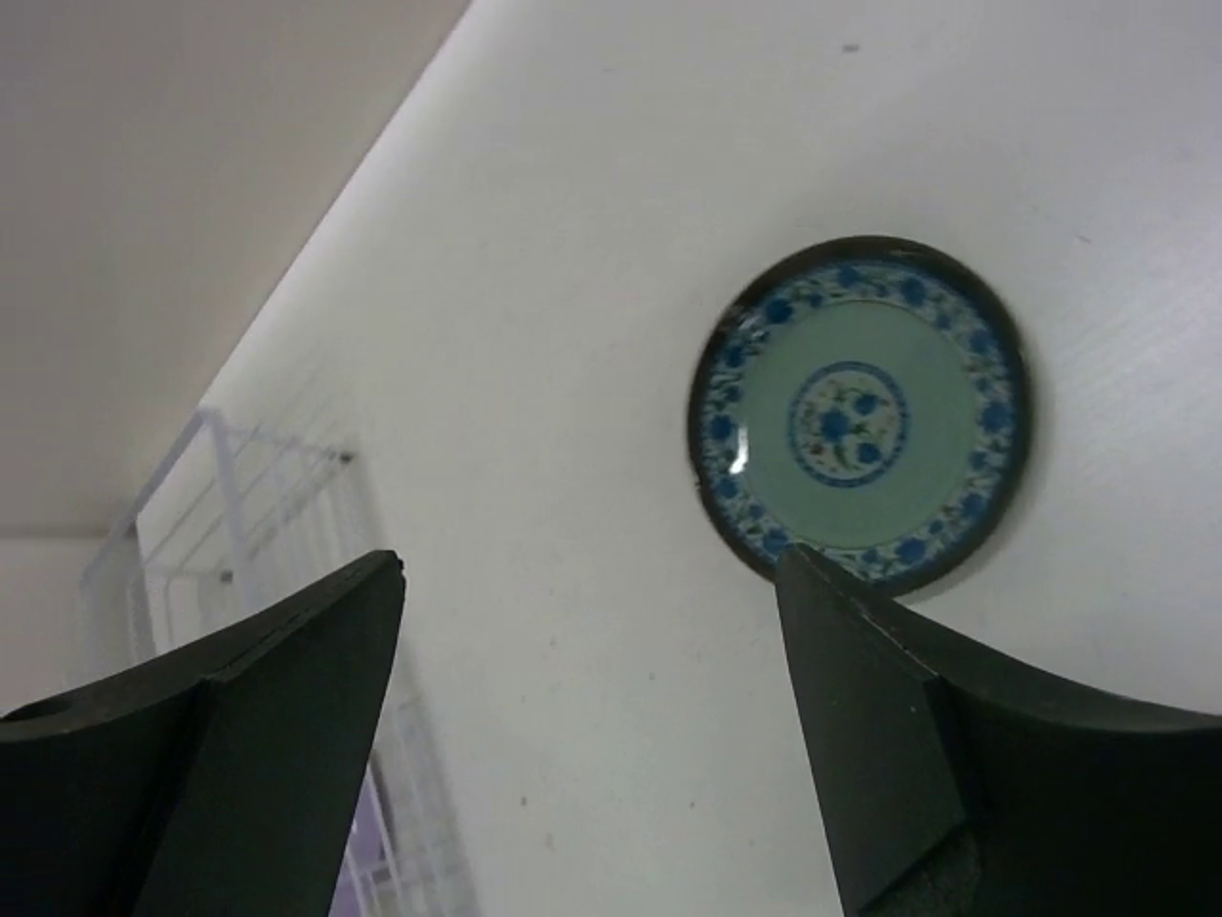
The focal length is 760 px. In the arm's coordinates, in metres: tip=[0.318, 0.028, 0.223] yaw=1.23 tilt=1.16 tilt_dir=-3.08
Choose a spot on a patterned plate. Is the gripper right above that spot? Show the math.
Patterned plate: at (858, 411)
Spot straight below the gripper: (932, 557)
Error right in the picture ≈ -0.028 m
Error up in the picture ≈ 0.062 m
Picture right, in the arm's axes = (cos(yaw), sin(yaw)) = (cos(1.23), sin(1.23)) = (0.334, 0.942)
Picture up, in the arm's axes = (-sin(yaw), cos(yaw)) = (-0.942, 0.334)
Move = error right * picture right + error up * picture up = -0.028 * (0.334, 0.942) + 0.062 * (-0.942, 0.334) = (-0.068, -0.006) m
New position = tip + move = (0.318, 0.028) + (-0.068, -0.006) = (0.250, 0.022) m
Length of the move = sqrt((-0.068)^2 + (-0.006)^2) = 0.068 m
Lined up (within 0.02 m)? 0.068 >= 0.02, so no
